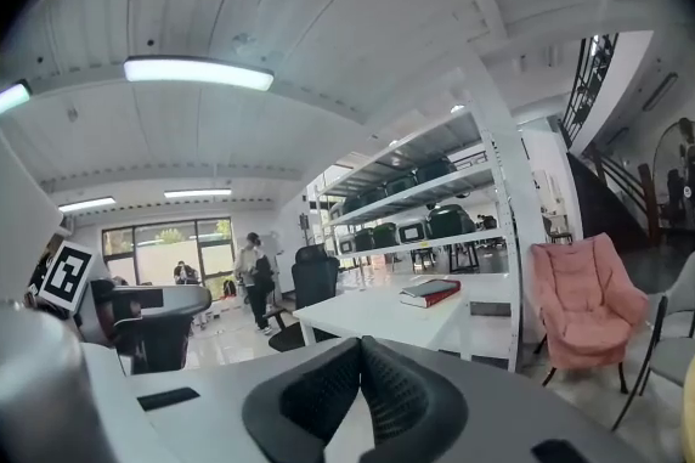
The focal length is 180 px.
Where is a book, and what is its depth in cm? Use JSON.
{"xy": [424, 294], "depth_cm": 78.2}
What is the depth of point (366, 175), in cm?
208.3
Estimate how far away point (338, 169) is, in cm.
850.4
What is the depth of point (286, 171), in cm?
368.8
